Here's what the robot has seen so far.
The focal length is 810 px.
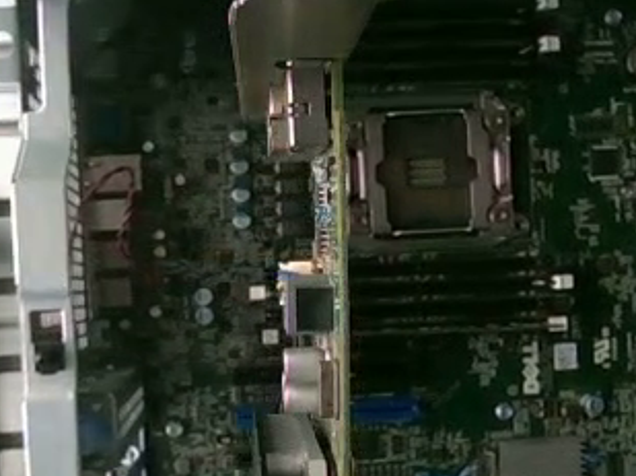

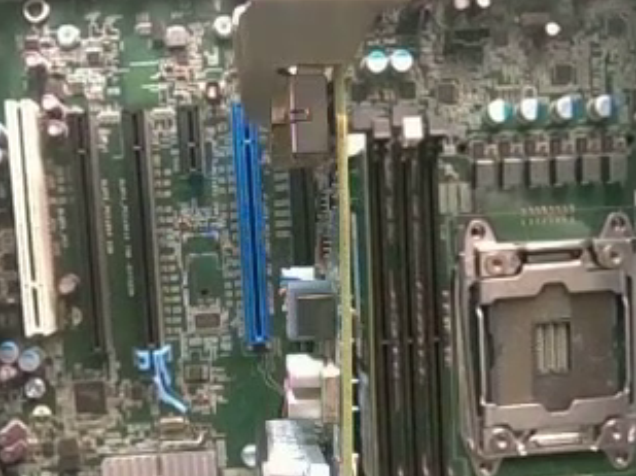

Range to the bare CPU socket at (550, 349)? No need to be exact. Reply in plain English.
I'd estimate 32 centimeters.
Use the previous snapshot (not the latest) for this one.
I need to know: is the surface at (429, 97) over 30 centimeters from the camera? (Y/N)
Y.
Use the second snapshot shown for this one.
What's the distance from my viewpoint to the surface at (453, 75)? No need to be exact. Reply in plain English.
It's about 32 centimeters away.
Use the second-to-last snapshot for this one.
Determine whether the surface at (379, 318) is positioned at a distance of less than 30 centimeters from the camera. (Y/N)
N.
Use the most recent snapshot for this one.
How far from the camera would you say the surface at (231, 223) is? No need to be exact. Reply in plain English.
I'd estimate 31 centimeters.
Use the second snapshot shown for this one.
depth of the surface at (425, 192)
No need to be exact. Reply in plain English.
Around 32 centimeters.
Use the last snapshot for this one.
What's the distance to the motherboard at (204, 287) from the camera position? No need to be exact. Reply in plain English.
It's 31 centimeters away.
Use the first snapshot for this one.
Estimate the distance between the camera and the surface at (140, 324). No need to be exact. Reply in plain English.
That's 39 centimeters.
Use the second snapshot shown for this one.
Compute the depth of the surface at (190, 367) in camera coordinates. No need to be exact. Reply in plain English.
The camera is 31 centimeters from the surface at (190, 367).
